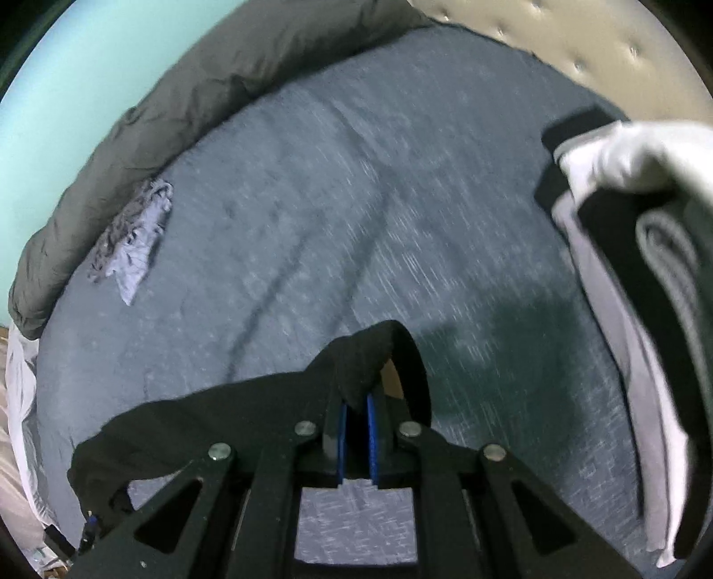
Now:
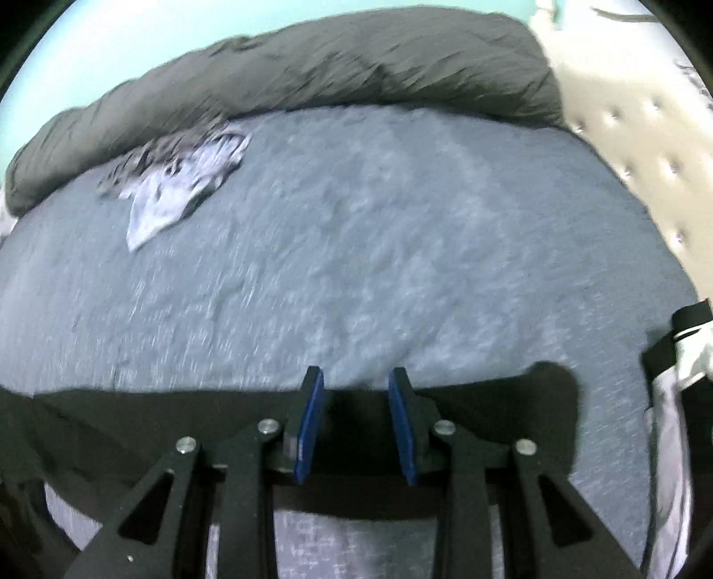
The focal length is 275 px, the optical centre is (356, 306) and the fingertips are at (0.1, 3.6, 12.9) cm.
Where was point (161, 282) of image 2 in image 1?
[151, 313]
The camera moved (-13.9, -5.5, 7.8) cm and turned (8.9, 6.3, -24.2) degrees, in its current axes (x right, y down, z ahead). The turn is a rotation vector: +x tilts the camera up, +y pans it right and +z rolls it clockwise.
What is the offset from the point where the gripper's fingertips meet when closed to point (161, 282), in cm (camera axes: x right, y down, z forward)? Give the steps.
Same point in image 1: (151, 313)
Lens distortion: too large to triangulate
Depth by eye ≈ 23.6 cm
Right of the camera ≈ -20.7 cm
Down from the camera ≈ -2.6 cm
From the fingertips = (right, down, depth) - fingertips = (-20.7, -2.6, 23.6) - (0.1, 3.6, 12.9) = (-20.8, -6.2, 10.7) cm
Between the fingers? no
